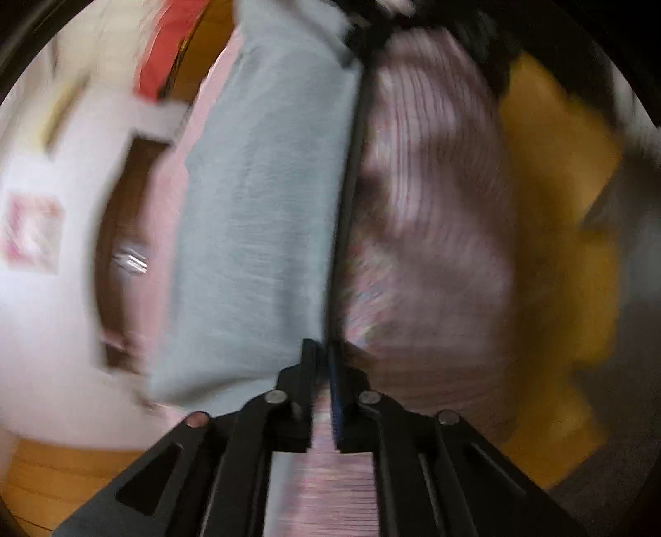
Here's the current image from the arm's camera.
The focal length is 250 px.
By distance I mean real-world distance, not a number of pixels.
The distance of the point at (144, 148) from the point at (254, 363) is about 227.3 centimetres.
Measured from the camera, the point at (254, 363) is 13.8 centimetres away.
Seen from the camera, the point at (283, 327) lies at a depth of 12.8 centimetres.
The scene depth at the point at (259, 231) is 13.6 centimetres.
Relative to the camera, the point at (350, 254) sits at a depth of 11.8 centimetres.
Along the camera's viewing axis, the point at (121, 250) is 149.2 centimetres out.
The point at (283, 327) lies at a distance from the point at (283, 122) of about 11.8 centimetres.
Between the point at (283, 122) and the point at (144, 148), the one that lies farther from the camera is the point at (144, 148).
